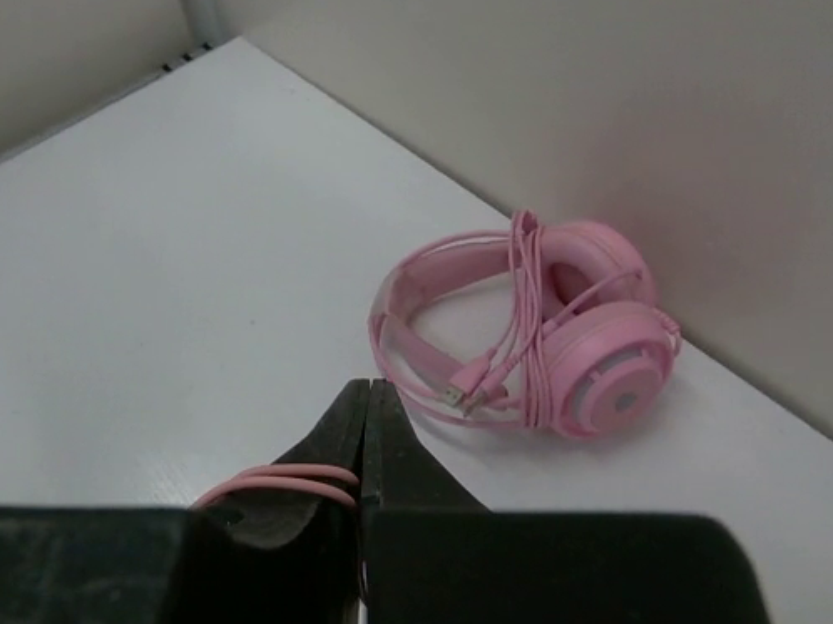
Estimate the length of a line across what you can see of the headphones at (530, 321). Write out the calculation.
Actual span ~ 21.9 cm
Edges: (373, 305), (679, 338)
Apparent span = sqrt((679 - 373)**2 + (338 - 305)**2) = 308 px
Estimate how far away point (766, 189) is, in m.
0.389
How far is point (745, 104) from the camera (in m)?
0.366
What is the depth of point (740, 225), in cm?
41.9
